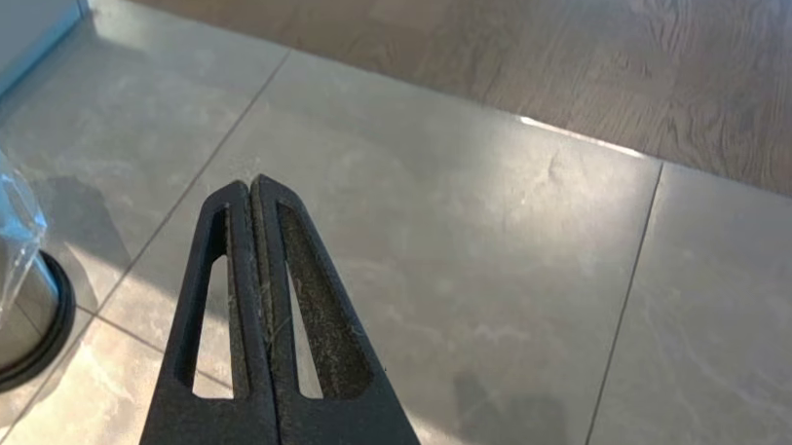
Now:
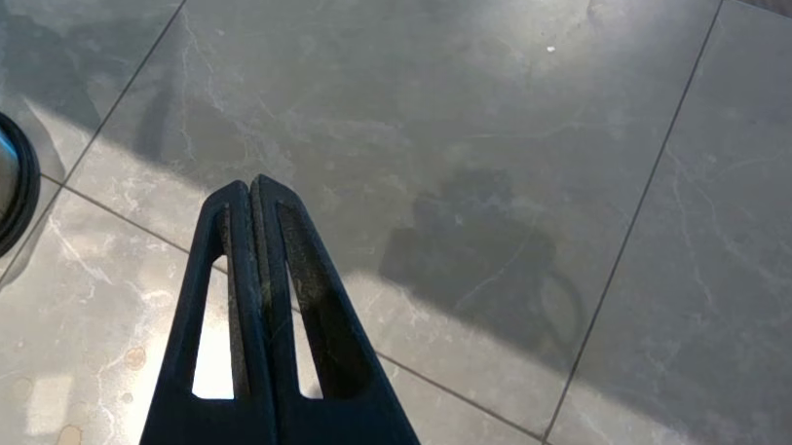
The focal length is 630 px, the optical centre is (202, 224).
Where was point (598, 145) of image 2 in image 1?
[572, 281]
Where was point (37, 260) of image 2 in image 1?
[68, 380]
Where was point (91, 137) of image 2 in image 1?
[122, 274]
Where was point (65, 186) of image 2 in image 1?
[97, 315]
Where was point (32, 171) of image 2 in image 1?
[69, 302]
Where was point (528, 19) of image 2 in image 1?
[498, 179]
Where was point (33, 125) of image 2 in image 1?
[72, 263]
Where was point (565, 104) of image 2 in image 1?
[538, 247]
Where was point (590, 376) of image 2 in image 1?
out of view
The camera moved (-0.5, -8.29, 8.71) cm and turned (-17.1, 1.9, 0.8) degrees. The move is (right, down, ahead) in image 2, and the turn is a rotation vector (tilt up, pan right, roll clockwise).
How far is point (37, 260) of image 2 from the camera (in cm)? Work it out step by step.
Match in image 1: (68, 380)
Lens distortion: small
Without the rotation = (68, 380) rotated by (17.1, -1.9, -0.8) degrees = (51, 191)
Parallax in y = 191 - 260 = -69 px
Pixels from centre = 191 - 224 = -33 px
Depth = (focal length · move down - pixels from centre · move ahead) / parallax = (630 · (-8.29) - (-33) · 8.71) / (-69) = (-5222.7 - (-287.43)) / (-69) = -4935.27 / (-69) = 71.5 cm
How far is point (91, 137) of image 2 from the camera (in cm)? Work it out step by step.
Match in image 1: (122, 274)
Lens distortion: small
Without the rotation = (122, 274) rotated by (17.1, -1.9, -0.8) degrees = (98, 85)
Parallax in y = 85 - 137 = -52 px
Pixels from centre = 85 - 224 = -139 px
Depth = (focal length · move down - pixels from centre · move ahead) / parallax = (630 · (-8.29) - (-139) · 8.71) / (-52) = (-5222.7 - (-1210.69)) / (-52) = -4012.01 / (-52) = 77.2 cm
